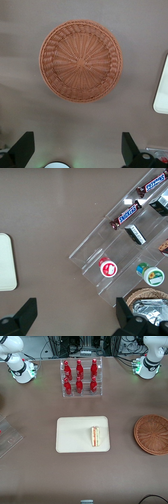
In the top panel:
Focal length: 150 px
Query: Let me know the depth of the basket located at (x=80, y=60). I need it in inches. A rough figure will do.
Result: 22 inches
Query: What distance separates pixel (x=153, y=136) from the camera, in inches? A rough figure will do.
Result: 26 inches
Query: What's the distance between pixel (x=161, y=129) and the basket located at (x=80, y=60), in inches? A rough figure will do.
Result: 18 inches
Query: Along the viewing direction, how far away is pixel (x=34, y=87), in inches? A rough figure will do.
Result: 24 inches
